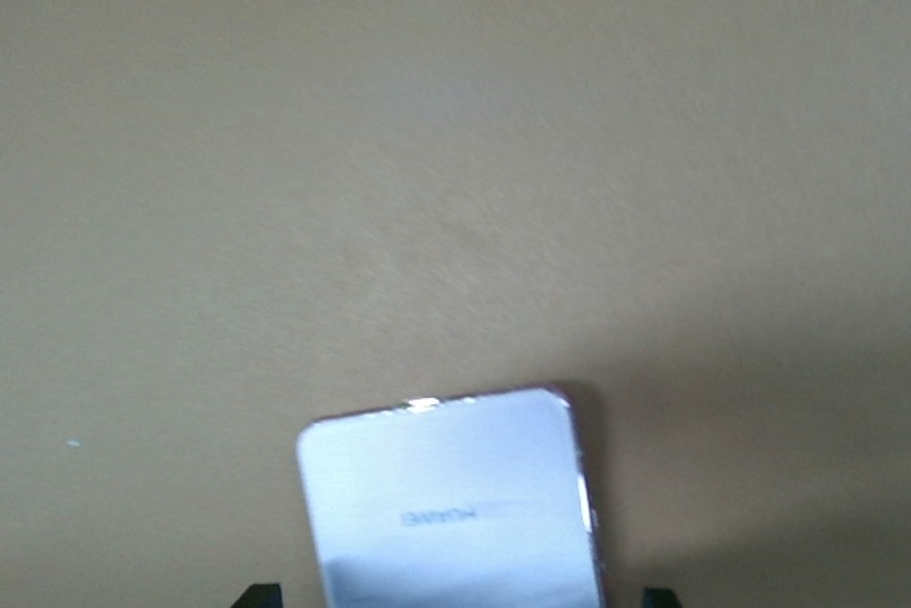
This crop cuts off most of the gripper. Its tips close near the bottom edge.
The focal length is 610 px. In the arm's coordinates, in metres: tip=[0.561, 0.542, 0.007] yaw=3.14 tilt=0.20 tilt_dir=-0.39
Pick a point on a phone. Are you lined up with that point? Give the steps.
Phone: at (457, 553)
Going straight down, the gripper lands at: (472, 598)
Error right in the image ≈ -0.004 m
Error up in the image ≈ 0.013 m
Image right, in the arm's axes = (cos(yaw), sin(yaw)) = (cos(3.14), sin(3.14)) = (-1.000, 0.002)
Image up, in the arm's axes = (-sin(yaw), cos(yaw)) = (-0.002, -1.000)
Move = error right × image right + error up × image up = -0.004 × (-1.000, 0.002) + 0.013 × (-0.002, -1.000) = (0.004, -0.013) m
Target = tip + move = (0.561, 0.542) + (0.004, -0.013) = (0.565, 0.529) m
Length of the move = √(0.004² + (-0.013)²) = 0.014 m
Lined up (within 0.02 m)? 0.014 < 0.02, so yes
